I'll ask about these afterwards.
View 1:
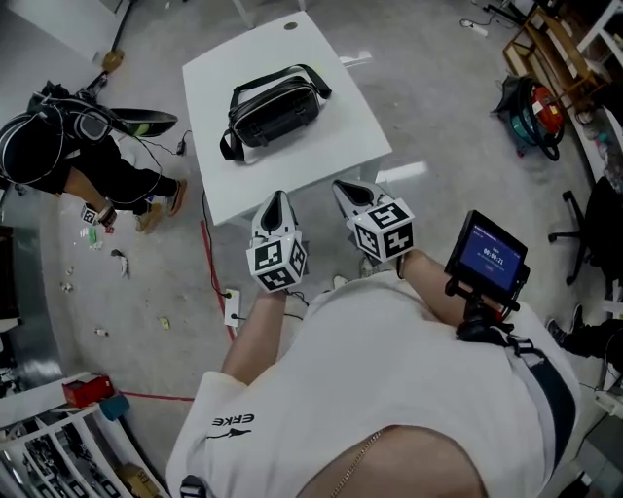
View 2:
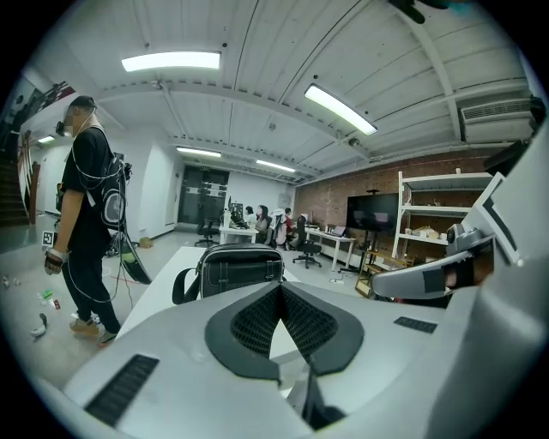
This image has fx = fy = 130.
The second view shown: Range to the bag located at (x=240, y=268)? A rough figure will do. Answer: 1 ft
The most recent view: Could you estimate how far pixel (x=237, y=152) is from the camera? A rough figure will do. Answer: 11 ft
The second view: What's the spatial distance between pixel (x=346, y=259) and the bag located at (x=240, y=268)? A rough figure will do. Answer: 11 ft
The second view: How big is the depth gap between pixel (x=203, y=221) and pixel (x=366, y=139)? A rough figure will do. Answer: 4 ft
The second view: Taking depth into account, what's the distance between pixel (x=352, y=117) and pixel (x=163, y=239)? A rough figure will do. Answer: 15 ft
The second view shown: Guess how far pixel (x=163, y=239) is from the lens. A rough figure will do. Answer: 9 ft
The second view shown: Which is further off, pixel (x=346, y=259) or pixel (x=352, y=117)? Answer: pixel (x=346, y=259)
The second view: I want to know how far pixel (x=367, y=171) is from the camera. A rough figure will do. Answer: 9 ft
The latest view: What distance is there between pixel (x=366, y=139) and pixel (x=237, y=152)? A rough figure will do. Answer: 10 ft
